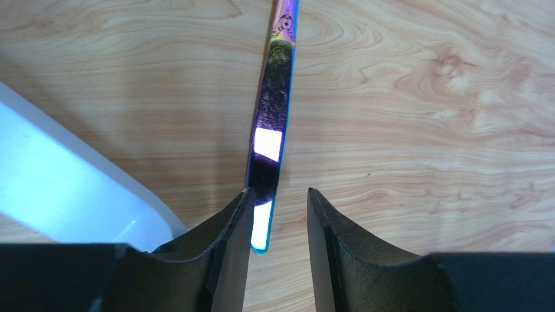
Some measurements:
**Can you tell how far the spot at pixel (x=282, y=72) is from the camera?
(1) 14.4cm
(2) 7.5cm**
1

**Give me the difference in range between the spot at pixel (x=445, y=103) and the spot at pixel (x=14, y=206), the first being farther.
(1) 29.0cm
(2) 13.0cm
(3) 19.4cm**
2

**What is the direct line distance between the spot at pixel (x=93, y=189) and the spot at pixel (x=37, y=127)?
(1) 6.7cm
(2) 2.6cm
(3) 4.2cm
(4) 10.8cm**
2

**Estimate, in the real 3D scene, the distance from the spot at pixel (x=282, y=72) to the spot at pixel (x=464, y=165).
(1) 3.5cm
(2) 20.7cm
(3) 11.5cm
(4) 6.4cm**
2

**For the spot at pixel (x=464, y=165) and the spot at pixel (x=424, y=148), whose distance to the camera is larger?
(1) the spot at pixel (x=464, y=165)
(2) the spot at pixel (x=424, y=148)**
1

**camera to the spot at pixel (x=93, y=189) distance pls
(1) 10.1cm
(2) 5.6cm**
1

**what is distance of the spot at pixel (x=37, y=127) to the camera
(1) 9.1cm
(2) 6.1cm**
1

